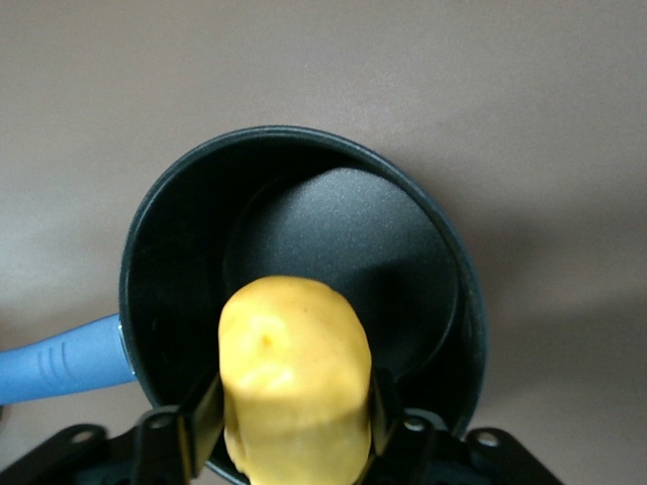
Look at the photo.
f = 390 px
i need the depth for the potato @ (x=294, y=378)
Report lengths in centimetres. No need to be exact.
13 cm.
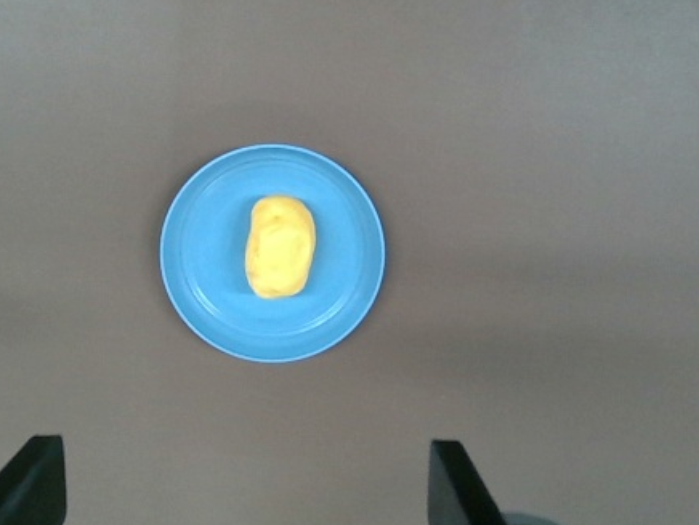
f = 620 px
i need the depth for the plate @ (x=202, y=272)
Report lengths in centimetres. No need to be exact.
56 cm.
